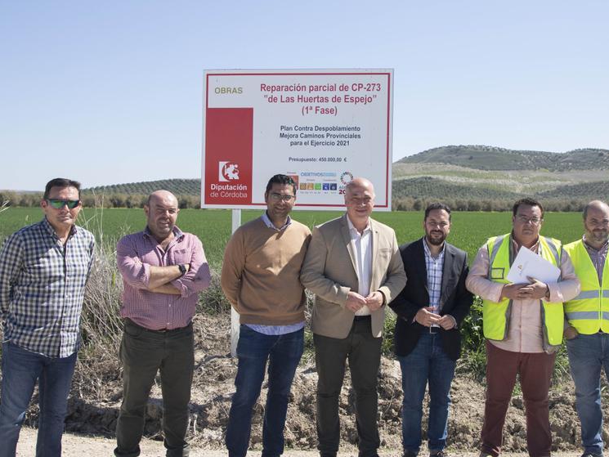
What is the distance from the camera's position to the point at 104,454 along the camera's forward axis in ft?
17.9

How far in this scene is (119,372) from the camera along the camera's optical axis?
6857 millimetres

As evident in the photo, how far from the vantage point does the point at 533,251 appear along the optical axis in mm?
4757

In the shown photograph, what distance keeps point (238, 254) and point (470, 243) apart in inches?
590

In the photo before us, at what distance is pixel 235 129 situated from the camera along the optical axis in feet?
22.3

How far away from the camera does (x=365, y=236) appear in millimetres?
4848

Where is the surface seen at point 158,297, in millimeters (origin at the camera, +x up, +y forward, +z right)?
(-494, 4601, -1031)

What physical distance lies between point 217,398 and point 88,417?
50.2 inches

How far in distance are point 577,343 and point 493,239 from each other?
3.37 feet

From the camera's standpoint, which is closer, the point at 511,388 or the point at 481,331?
the point at 511,388

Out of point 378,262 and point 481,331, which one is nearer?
point 378,262

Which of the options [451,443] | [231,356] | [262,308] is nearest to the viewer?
[262,308]

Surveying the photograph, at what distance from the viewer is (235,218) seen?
22.7 feet

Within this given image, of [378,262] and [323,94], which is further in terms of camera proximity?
[323,94]

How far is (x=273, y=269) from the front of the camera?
463 centimetres

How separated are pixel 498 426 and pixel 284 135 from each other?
3591 mm

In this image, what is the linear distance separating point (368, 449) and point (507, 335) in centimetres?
139

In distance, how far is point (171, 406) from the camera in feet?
15.8

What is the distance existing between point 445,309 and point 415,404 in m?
0.79

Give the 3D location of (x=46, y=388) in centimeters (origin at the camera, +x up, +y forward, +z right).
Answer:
(-109, 449, -175)

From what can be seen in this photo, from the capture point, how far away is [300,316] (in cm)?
481

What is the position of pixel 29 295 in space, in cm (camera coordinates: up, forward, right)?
(-45, 439, -183)

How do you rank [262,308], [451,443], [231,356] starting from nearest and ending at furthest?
[262,308] < [451,443] < [231,356]
